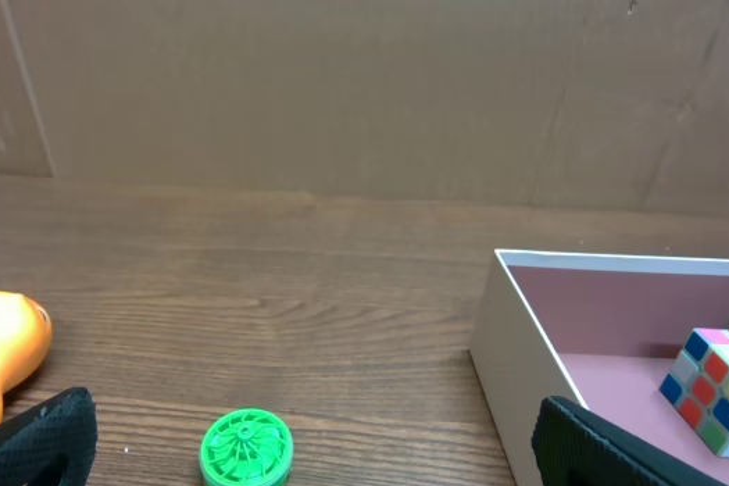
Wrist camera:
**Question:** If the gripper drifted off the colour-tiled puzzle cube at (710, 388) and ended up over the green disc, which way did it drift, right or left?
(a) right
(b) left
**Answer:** (b) left

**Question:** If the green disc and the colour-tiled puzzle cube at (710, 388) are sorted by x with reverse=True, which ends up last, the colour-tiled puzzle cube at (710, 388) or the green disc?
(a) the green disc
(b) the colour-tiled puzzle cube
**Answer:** (a) the green disc

